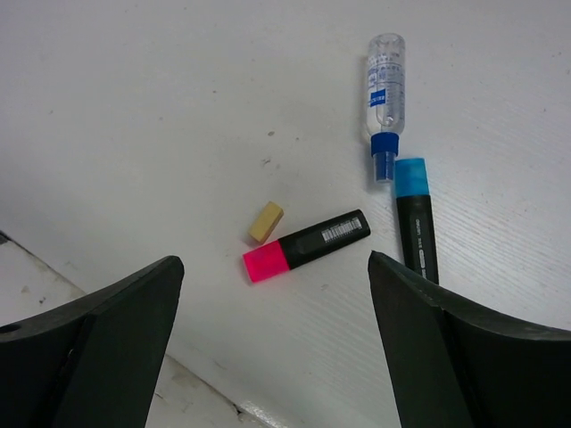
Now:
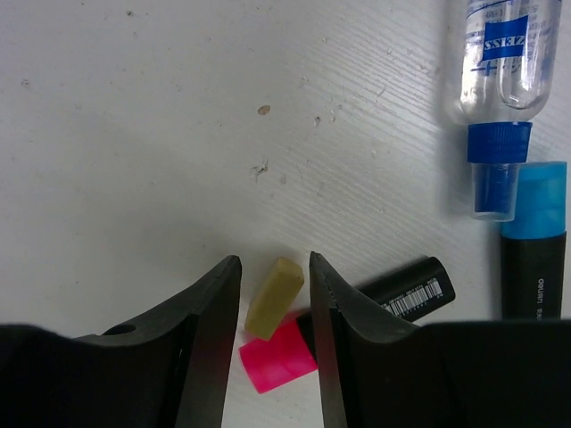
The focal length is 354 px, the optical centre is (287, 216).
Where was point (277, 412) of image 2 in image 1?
[263, 309]
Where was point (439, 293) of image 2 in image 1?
[359, 226]
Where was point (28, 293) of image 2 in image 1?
[133, 220]
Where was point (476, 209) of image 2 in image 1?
[376, 179]
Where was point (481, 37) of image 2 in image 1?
[370, 97]
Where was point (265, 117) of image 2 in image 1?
[271, 137]
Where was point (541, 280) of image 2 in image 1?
[417, 220]
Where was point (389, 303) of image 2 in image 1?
[330, 229]
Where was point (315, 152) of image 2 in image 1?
[295, 153]
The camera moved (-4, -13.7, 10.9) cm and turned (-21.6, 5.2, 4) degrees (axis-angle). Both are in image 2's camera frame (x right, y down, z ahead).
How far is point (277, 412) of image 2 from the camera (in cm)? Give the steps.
Same point in image 1: (263, 309)
Lens distortion: small
Corrected for the turn = (263, 309) rotated by (21.6, -5.2, -4) degrees = (233, 176)
Parallax in y = 176 - 412 = -236 px
Pixels from centre = 176 - 216 = -40 px
Depth = (focal length * move down - pixels from centre * move ahead) / parallax = (354 * (-13.7) - (-40) * 10.9) / (-236) = (-4849.8 - (-436)) / (-236) = -4413.8 / (-236) = 18.7 cm
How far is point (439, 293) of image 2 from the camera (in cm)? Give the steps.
Same point in image 1: (359, 226)
Lens distortion: small
Corrected for the turn = (359, 226) rotated by (21.6, -5.2, -4) degrees = (325, 84)
Parallax in y = 84 - 293 = -209 px
Pixels from centre = 84 - 216 = -132 px
Depth = (focal length * move down - pixels from centre * move ahead) / parallax = (354 * (-13.7) - (-132) * 10.9) / (-209) = (-4849.8 - (-1438.8)) / (-209) = -3411 / (-209) = 16.3 cm
